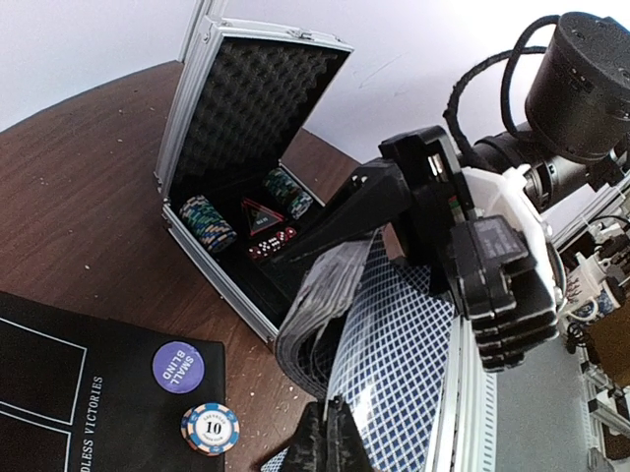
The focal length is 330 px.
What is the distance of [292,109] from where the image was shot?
0.41 meters

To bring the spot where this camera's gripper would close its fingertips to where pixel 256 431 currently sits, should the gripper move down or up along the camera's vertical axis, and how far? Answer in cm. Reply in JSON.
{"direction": "down", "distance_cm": 11.8}

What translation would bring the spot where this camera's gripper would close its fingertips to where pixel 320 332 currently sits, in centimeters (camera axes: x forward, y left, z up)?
(1.5, 0.2, 2.3)

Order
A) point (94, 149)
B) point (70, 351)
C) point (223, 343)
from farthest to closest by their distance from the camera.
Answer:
point (94, 149), point (223, 343), point (70, 351)

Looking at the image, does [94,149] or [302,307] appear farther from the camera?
[94,149]

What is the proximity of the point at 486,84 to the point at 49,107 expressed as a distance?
0.78 meters

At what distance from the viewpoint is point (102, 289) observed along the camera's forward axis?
277mm

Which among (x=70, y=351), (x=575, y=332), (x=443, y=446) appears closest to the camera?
(x=70, y=351)

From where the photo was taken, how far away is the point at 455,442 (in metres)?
0.35

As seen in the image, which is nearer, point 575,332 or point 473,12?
point 473,12

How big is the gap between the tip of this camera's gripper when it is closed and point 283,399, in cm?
23.4

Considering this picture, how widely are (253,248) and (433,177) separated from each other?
274mm

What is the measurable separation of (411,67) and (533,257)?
0.63 m

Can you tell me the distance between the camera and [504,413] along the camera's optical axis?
1.367 feet

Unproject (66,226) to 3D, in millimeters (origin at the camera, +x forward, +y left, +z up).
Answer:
(292, 287, 21)

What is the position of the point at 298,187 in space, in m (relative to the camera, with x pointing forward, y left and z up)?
(0.460, 0.036, 0.082)

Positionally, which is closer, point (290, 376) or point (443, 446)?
point (290, 376)

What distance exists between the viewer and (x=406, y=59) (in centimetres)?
57.5

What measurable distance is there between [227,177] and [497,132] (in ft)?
1.72

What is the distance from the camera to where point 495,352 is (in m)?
0.08

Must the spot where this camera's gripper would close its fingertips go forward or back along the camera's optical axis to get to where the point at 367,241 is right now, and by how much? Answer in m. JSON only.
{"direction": "forward", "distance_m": 0.052}

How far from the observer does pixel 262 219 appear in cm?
42.9

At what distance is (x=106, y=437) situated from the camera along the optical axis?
0.20 meters

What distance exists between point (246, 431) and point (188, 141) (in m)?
0.29

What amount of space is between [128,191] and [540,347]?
0.80 m

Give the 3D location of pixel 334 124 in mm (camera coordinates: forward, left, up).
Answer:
(709, -22, 272)

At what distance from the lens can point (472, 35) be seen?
1.640ft
